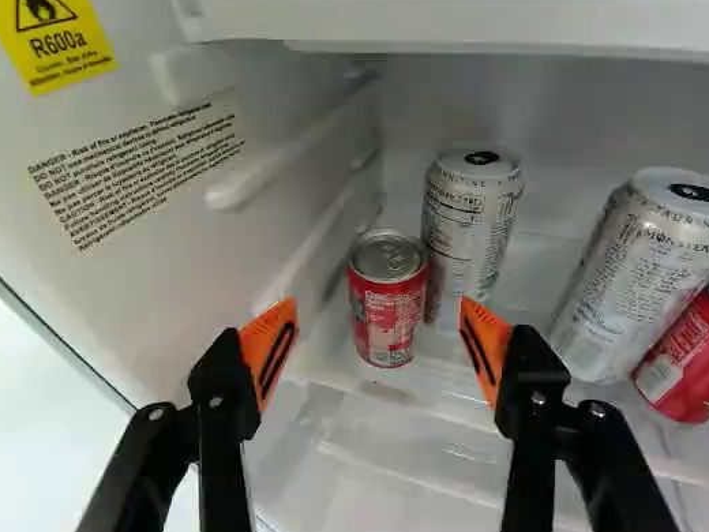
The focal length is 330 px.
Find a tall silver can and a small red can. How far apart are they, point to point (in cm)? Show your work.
Tall silver can: at (469, 229), depth ≈ 21.6 cm
Small red can: at (387, 306), depth ≈ 22.0 cm
Difference in the image plane ≈ 7.5 cm
Depth difference = 22.0 - 21.6 = 0.4 cm
Distance = √(difference in the image plane² + depth difference²) = √(7.5² + 0.4²) = 7.5 cm
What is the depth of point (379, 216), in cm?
44.9
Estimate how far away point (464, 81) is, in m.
0.35
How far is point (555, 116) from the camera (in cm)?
34.4
